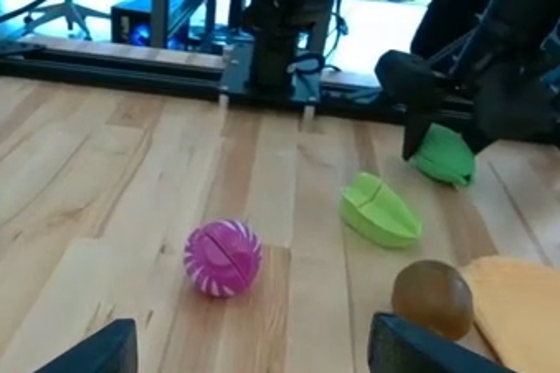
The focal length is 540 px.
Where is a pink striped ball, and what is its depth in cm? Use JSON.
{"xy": [223, 250], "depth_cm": 36.8}
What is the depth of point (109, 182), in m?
0.51
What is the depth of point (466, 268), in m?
0.42
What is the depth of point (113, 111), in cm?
64.6
